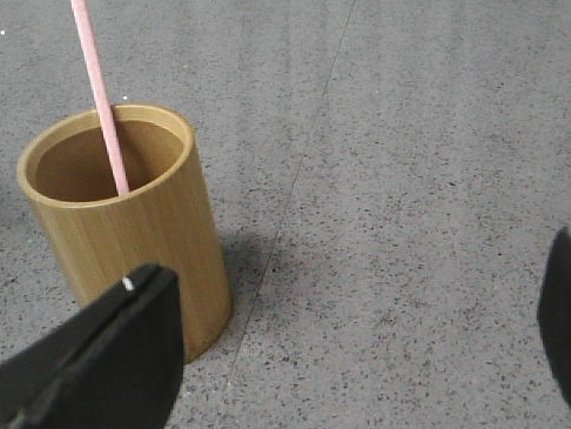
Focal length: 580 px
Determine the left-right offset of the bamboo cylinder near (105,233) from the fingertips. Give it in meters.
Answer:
left 0.112 m
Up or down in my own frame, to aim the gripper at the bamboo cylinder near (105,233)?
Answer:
down
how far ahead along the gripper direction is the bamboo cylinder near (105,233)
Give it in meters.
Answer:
0.132 m
